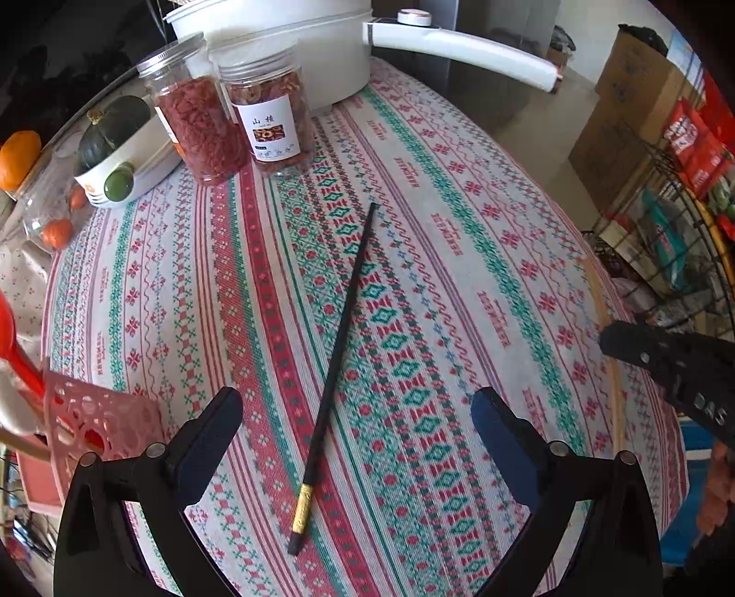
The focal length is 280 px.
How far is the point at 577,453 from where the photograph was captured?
0.129 m

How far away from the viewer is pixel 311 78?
0.673 ft

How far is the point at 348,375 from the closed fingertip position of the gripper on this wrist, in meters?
0.033

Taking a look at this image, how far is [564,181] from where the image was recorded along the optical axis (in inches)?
26.22

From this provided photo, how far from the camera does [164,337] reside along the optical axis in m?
0.174

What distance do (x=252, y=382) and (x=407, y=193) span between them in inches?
7.15

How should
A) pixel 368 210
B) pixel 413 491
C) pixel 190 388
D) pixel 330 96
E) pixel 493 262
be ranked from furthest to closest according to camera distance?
pixel 330 96, pixel 368 210, pixel 493 262, pixel 190 388, pixel 413 491

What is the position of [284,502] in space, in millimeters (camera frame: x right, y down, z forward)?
(-44, 113, 134)

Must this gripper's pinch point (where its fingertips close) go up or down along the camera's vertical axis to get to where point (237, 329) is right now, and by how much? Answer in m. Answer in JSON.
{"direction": "up", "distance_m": 0.022}

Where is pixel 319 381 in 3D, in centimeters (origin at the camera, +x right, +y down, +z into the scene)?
(-2.4, 4.2, 16.2)

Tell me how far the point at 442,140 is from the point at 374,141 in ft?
0.230

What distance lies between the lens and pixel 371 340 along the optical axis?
0.559ft

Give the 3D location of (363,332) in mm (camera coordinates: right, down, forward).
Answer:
(2, 14, 173)

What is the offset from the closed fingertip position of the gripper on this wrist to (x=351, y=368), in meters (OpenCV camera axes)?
(-0.005, 0.000, 0.034)

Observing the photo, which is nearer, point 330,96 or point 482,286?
point 482,286

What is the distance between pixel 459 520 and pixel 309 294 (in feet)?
0.570

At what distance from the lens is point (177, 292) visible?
187 mm

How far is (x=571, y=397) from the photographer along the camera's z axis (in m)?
0.145

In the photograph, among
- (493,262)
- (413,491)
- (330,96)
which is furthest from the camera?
(330,96)

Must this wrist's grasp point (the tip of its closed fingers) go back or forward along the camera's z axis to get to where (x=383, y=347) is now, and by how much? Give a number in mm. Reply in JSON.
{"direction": "forward", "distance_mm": 38}

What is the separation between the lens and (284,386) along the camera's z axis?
0.530ft

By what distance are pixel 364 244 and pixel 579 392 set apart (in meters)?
0.187

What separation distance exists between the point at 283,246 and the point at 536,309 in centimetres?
18.9

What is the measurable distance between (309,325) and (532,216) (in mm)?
204

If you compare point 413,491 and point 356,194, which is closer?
point 413,491

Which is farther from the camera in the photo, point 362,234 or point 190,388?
point 362,234

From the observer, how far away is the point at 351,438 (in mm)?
148
